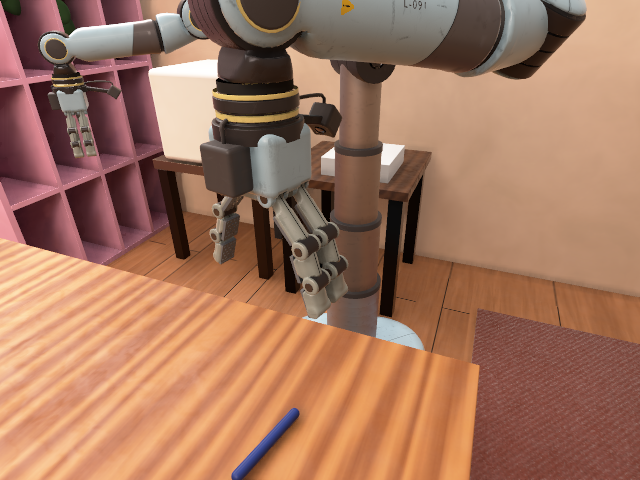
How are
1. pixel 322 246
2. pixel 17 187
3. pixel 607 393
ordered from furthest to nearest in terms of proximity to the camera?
1. pixel 17 187
2. pixel 607 393
3. pixel 322 246

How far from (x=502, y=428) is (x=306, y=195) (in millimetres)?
1417

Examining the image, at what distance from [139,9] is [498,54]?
2470mm

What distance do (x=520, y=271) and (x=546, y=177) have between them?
21.23 inches

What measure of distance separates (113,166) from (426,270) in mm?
1837

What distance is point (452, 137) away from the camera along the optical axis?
2.035m

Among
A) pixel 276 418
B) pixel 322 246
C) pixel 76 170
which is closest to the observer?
pixel 322 246

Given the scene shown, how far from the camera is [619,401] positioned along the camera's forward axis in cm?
148.8

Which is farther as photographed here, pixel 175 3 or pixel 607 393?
pixel 175 3

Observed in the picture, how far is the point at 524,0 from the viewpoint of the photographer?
1.168ft

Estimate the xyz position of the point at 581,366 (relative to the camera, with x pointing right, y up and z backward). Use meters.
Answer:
(1.049, -0.508, -1.636)

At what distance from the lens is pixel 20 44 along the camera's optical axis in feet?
6.544

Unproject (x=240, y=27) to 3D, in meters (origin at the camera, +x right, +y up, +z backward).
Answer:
(-0.048, 0.129, -0.247)

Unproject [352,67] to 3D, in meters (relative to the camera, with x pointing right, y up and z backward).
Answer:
(0.070, 0.372, -0.879)

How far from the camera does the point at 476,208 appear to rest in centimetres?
215.2

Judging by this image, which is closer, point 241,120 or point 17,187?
point 241,120

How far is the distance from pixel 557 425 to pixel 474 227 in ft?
3.499

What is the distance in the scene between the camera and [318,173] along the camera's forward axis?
1.803m

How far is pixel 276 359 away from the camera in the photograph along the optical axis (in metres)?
0.655

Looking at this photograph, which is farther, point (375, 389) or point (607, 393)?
point (607, 393)

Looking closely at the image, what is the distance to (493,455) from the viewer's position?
4.304 ft

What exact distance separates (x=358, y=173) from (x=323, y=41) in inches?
28.56

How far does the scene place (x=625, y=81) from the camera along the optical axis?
1.676m
